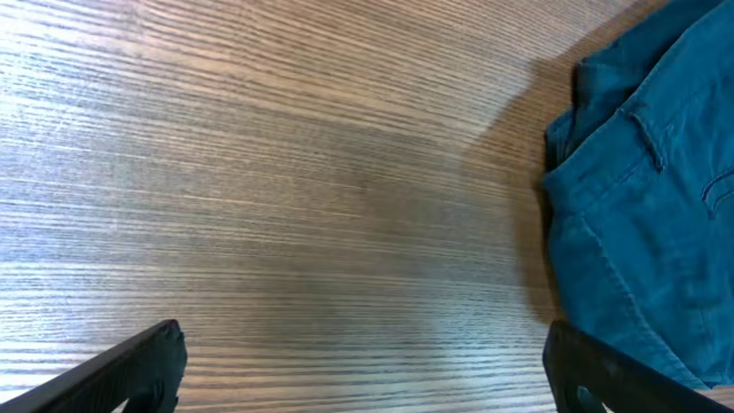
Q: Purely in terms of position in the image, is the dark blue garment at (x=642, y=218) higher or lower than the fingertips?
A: higher
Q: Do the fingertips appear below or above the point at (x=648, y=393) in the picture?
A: above
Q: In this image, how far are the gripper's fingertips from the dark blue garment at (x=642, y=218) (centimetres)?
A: 26.4 centimetres
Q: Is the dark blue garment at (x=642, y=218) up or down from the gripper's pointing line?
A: down
